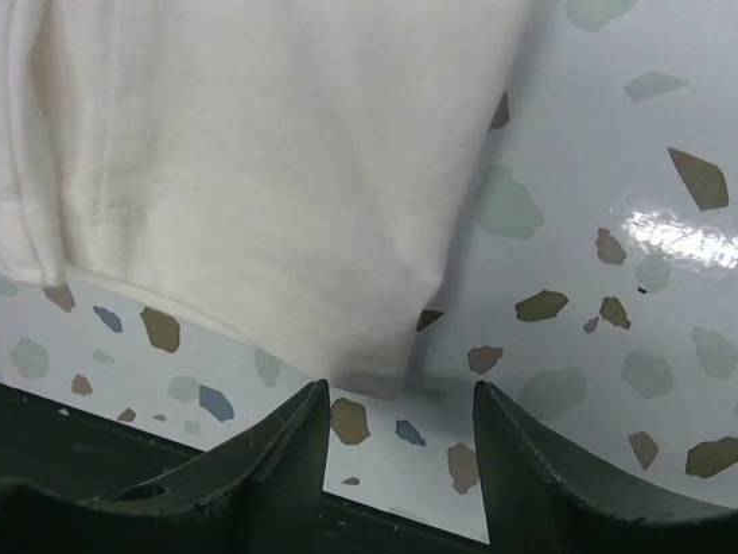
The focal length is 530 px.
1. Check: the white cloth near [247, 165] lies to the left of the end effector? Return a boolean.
True
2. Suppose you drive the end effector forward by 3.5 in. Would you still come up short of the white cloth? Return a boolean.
False
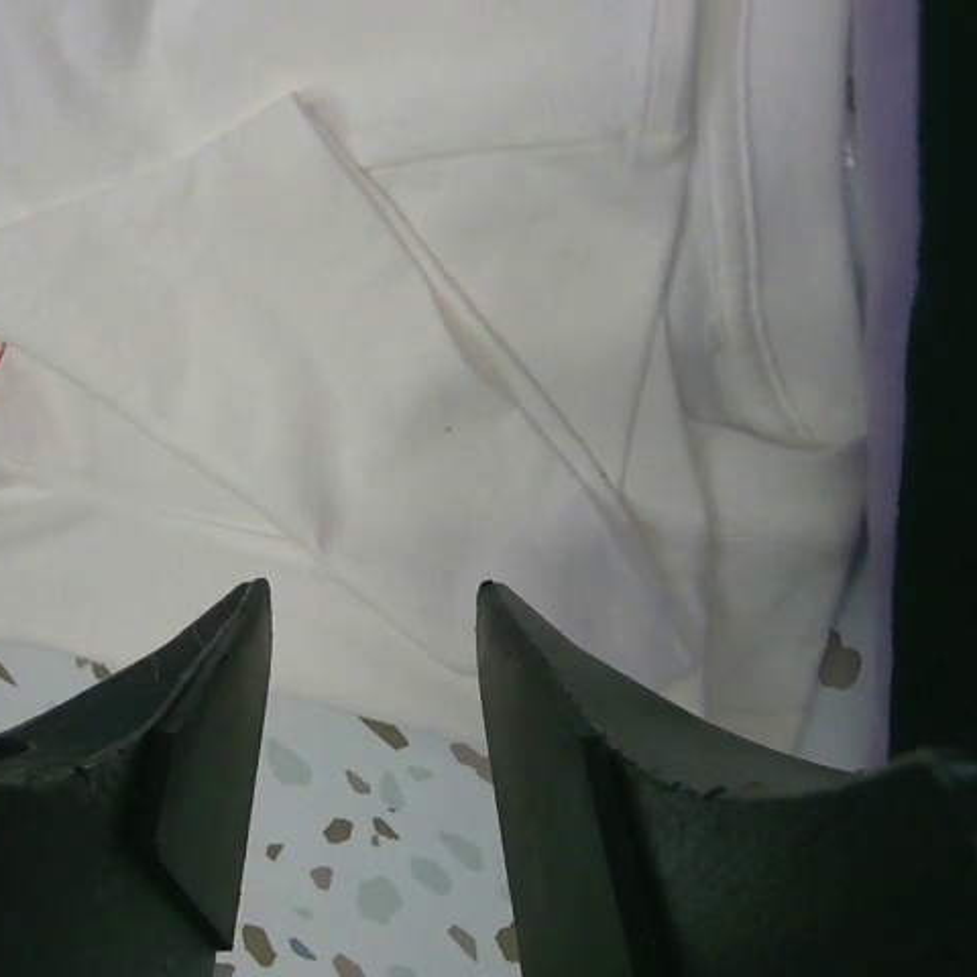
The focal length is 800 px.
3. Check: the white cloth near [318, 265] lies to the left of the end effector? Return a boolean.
True
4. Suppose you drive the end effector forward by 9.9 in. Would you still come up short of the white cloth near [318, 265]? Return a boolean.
False
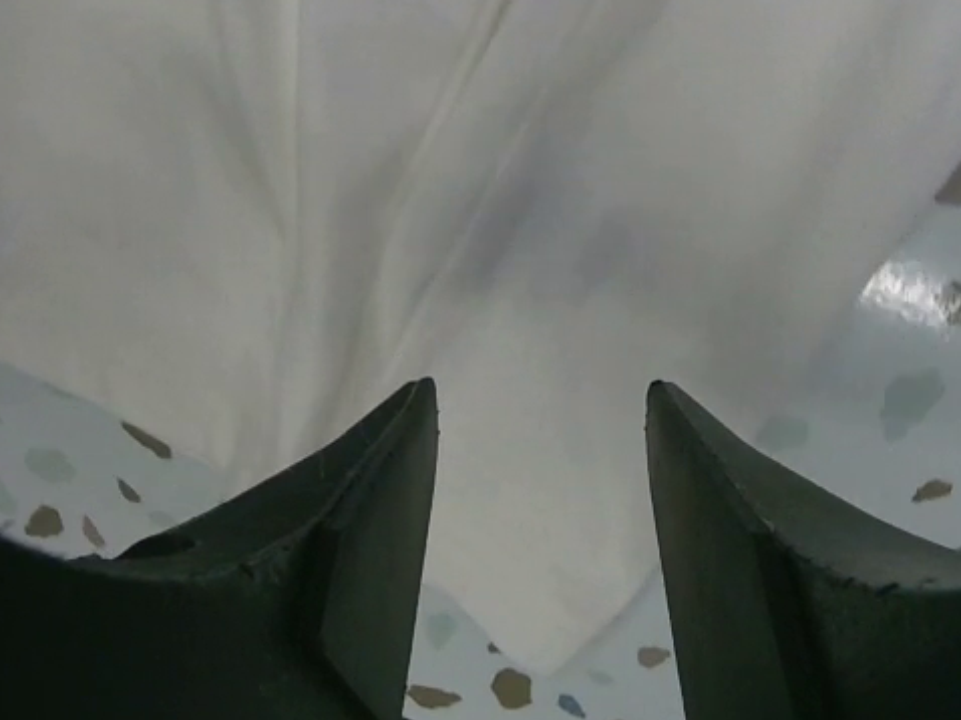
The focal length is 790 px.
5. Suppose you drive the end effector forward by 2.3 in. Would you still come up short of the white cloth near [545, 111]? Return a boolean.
True
